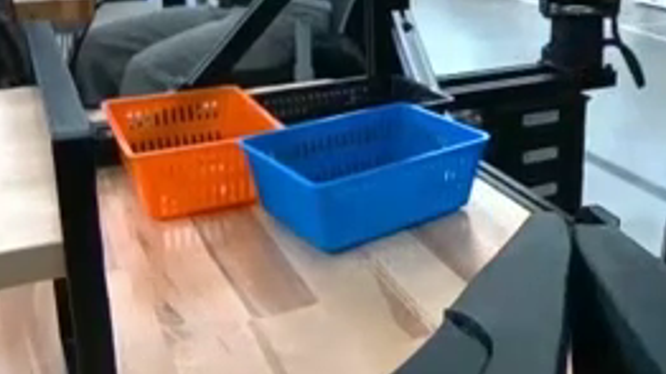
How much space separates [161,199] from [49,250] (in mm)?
358

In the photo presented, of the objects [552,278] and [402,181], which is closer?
[552,278]

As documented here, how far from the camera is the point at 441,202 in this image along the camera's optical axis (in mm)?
607

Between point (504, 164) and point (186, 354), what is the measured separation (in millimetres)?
502

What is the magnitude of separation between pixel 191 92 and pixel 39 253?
0.486 meters

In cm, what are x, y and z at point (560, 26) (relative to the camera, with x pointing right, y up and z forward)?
(25.7, 18.1, 89.6)

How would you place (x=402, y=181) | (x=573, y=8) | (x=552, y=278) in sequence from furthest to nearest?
1. (x=573, y=8)
2. (x=402, y=181)
3. (x=552, y=278)

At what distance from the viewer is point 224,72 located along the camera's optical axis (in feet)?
2.576

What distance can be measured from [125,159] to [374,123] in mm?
200

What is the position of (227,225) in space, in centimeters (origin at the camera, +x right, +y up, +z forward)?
(-7.3, -2.6, 63.3)

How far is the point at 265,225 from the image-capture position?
62.8 centimetres

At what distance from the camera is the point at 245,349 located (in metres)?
0.481

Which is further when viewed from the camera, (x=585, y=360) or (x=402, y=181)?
(x=402, y=181)

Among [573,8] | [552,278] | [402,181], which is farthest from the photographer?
[573,8]

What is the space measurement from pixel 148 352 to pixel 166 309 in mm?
46

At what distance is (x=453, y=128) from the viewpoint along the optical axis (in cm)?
62.7

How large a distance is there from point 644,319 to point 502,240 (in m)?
0.514

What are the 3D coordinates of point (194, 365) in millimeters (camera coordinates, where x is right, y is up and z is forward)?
(-70, -94, 473)

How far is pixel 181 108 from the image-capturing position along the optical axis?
76.3cm

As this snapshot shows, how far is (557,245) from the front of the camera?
0.291ft

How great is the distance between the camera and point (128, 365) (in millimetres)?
477

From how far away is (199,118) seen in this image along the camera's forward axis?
0.768 meters
